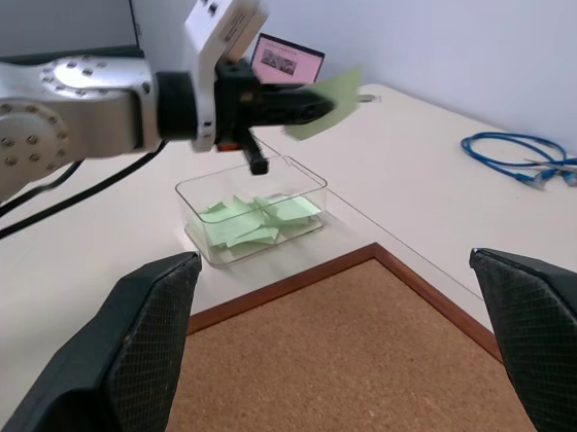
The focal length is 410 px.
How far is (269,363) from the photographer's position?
0.306 meters

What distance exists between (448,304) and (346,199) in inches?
8.73

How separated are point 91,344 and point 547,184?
65.1cm

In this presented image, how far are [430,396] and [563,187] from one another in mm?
440

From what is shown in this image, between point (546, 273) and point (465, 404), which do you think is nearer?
point (546, 273)

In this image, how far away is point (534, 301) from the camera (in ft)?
0.244

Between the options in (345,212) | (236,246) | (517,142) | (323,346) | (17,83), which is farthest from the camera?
(517,142)

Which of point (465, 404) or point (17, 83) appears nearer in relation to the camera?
point (17, 83)

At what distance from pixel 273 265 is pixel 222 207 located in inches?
4.75

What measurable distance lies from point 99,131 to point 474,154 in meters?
0.571

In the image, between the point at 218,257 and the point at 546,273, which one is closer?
the point at 546,273

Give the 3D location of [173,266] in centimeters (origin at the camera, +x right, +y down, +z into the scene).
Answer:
(-2.5, 1.1, 8.7)

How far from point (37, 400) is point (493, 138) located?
783 millimetres

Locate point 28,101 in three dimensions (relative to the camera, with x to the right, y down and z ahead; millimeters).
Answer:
(-143, -63, 224)

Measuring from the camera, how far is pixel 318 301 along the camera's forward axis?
0.366 m

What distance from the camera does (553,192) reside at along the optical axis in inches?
21.78

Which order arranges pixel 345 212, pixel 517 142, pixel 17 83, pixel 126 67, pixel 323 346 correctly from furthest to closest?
pixel 517 142
pixel 345 212
pixel 323 346
pixel 126 67
pixel 17 83

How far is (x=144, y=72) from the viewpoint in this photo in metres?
0.267

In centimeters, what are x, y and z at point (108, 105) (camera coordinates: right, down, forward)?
(-10.9, -6.7, 24.8)

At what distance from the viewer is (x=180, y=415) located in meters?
0.271

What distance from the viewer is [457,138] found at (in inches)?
28.25

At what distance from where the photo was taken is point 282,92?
1.006 ft

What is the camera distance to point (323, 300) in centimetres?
36.7
